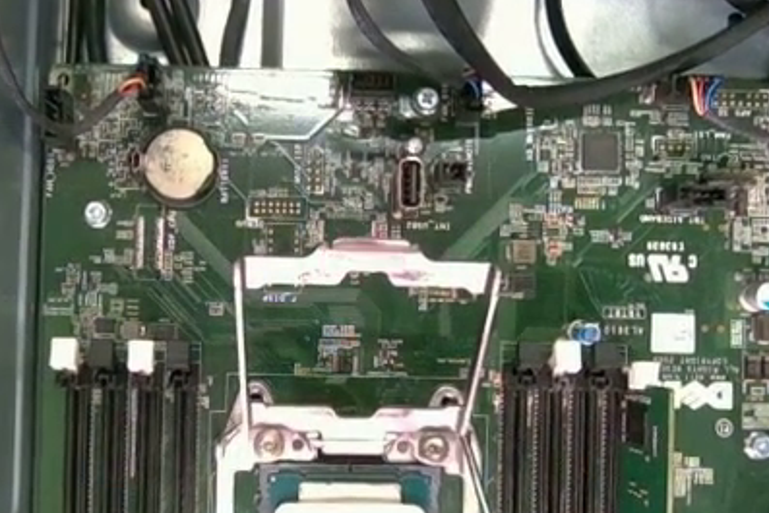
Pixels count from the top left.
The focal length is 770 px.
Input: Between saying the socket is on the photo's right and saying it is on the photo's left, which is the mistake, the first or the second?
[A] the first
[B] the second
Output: A
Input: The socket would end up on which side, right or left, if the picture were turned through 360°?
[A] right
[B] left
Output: B
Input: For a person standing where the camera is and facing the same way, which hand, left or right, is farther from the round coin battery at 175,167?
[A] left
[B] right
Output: B
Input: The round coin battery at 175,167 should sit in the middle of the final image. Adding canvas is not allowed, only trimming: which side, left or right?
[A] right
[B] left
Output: A
